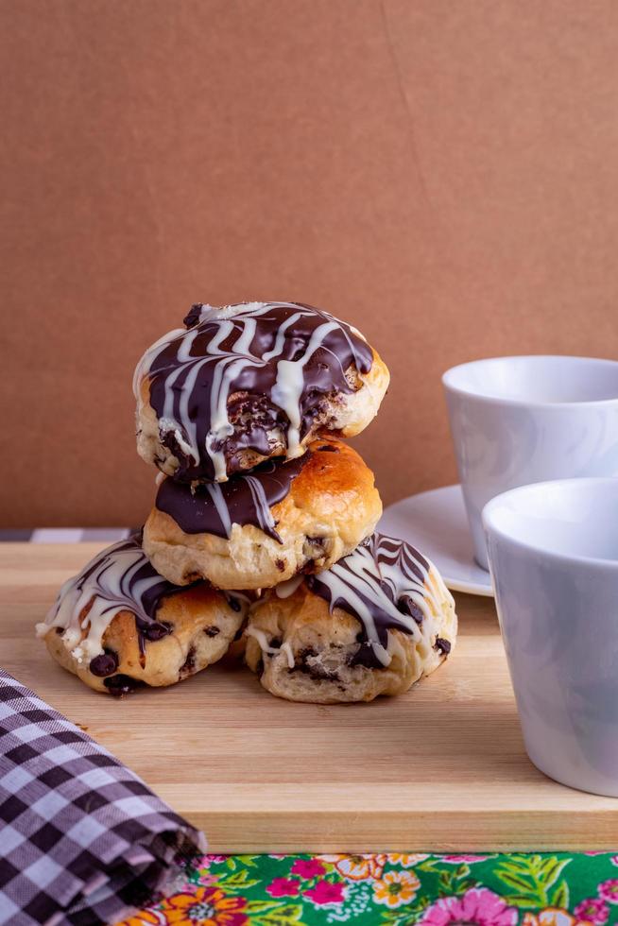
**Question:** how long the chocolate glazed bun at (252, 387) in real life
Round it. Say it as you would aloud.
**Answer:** three inches

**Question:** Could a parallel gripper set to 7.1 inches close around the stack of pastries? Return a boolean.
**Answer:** true

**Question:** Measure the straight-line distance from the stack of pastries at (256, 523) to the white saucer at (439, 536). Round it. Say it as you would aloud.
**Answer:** six inches

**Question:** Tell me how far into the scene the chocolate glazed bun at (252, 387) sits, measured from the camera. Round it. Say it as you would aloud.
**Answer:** seventeen inches

